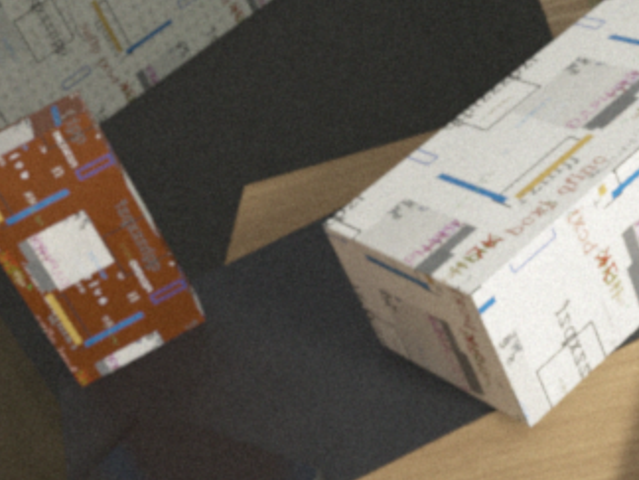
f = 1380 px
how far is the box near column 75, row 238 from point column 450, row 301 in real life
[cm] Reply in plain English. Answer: The distance is about 27.2 cm.
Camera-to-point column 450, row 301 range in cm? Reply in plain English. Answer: Depth: 68.7 cm.
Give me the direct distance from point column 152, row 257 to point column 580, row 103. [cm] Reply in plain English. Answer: My estimate is 28.8 cm.
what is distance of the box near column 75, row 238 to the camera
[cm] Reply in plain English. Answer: Close to 85.2 cm.
